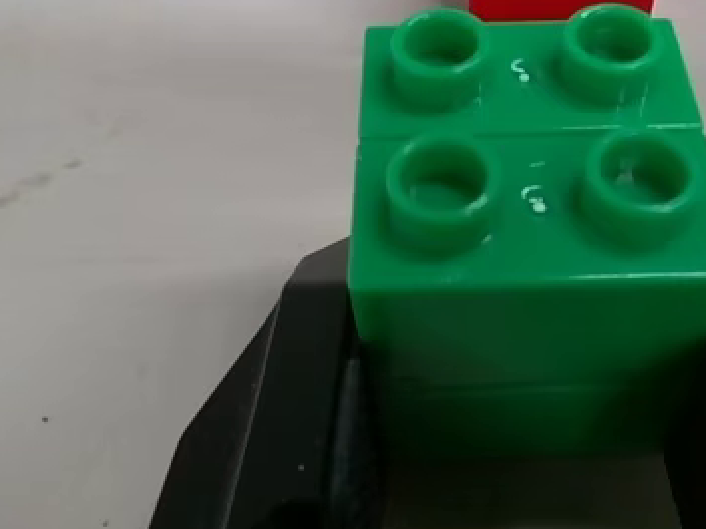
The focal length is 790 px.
<question>Work out which of pixel (100, 257) and pixel (555, 116) is closer to the camera. Reply in plain English.</question>
<answer>Pixel (555, 116), I think.</answer>
<question>Pixel (631, 114) — depth? Reply in plain English.</question>
<answer>Around 7.7 centimetres.</answer>
<question>Distance, pixel (555, 116) to pixel (472, 82)? Reply in plain English.</question>
<answer>About 0.9 centimetres, straight-line.</answer>
<question>In the actual world, pixel (402, 239) is how far from pixel (100, 257)? Reply in plain English.</question>
<answer>That's roughly 5.8 centimetres.</answer>
<question>Give the depth of pixel (472, 82) relative to the camera. Reply in plain English.</question>
<answer>About 7.9 centimetres.</answer>
